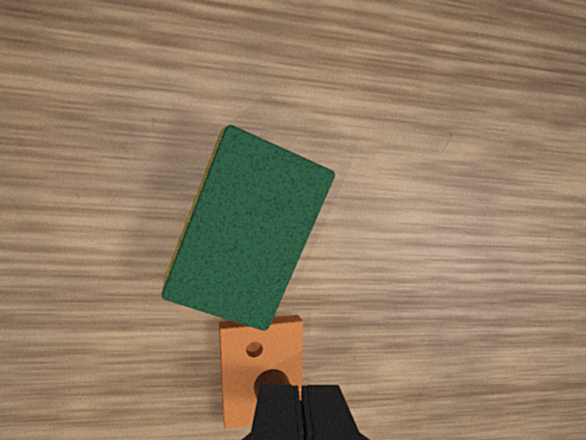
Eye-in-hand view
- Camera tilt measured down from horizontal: 72 degrees
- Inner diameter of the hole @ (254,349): 0.4 in
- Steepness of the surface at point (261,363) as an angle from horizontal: 0 degrees
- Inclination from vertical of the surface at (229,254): 90 degrees
